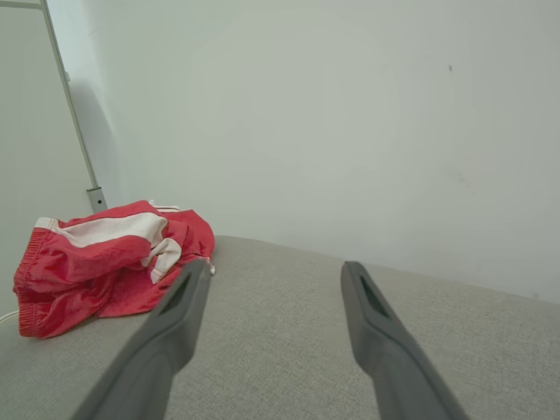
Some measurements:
Width of the garment please.
[a] 123 mm
[b] 220 mm
Answer: [a] 123 mm
What's the distance to the garment from the camera position?
[a] 351 mm
[b] 733 mm
Answer: [a] 351 mm
